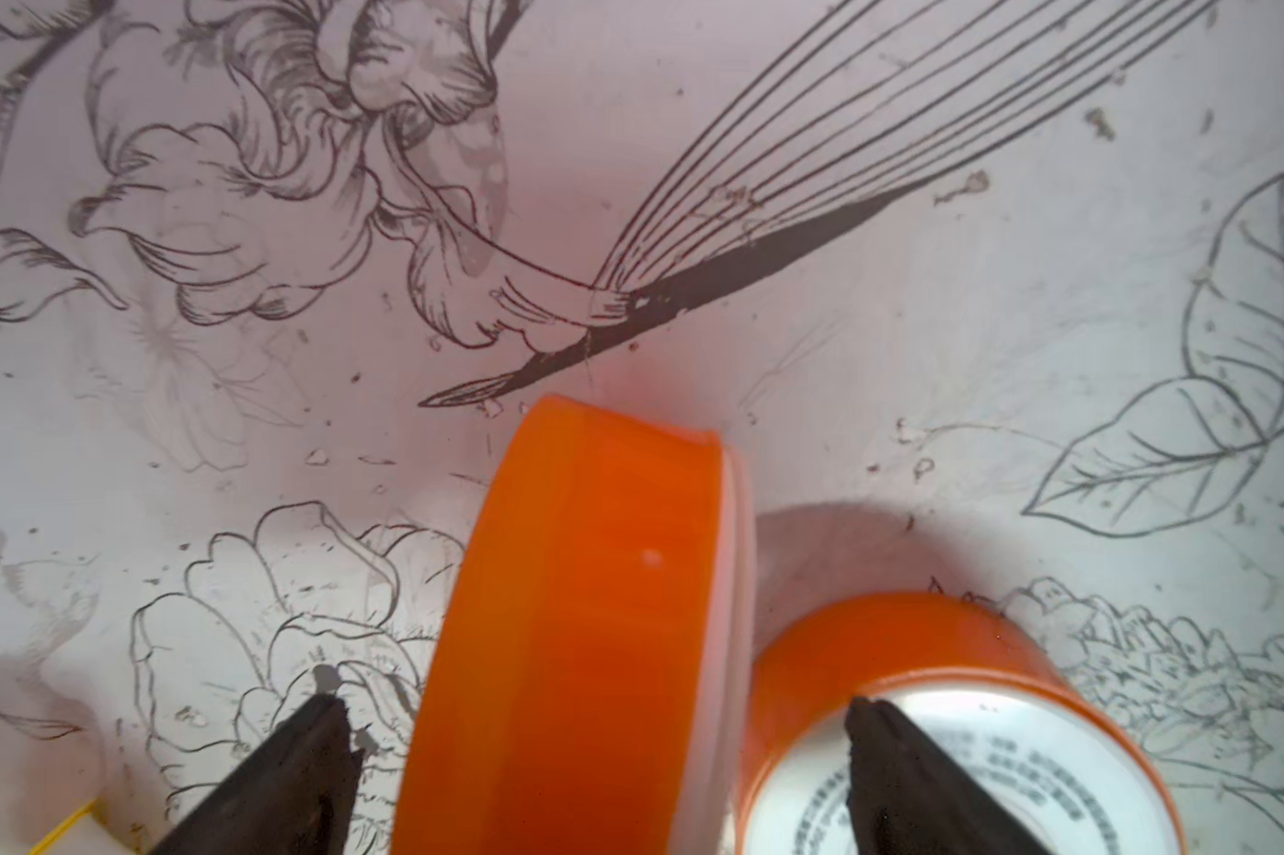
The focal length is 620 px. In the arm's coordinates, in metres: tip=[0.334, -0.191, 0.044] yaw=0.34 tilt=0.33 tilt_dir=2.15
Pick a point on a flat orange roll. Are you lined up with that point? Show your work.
Flat orange roll: at (1062, 777)
Where the gripper would land: (618, 617)
Offset right in the picture: about 0.068 m
Offset up in the picture: about -0.004 m
Picture right, in the arm's axes = (cos(yaw), sin(yaw)) = (cos(0.34), sin(0.34)) = (0.943, 0.333)
Picture up, in the arm's axes = (-sin(yaw), cos(yaw)) = (-0.333, 0.943)
Move = offset right * picture right + offset up * picture up = 0.068 * (0.943, 0.333) + (-0.004) * (-0.333, 0.943) = (0.065, 0.019) m
New position = tip + move = (0.334, -0.191) + (0.065, 0.019) = (0.399, -0.172) m
Length of the move = sqrt(0.065^2 + 0.019^2) = 0.068 m
Lined up (within 0.02 m)? 0.068 >= 0.02, so no
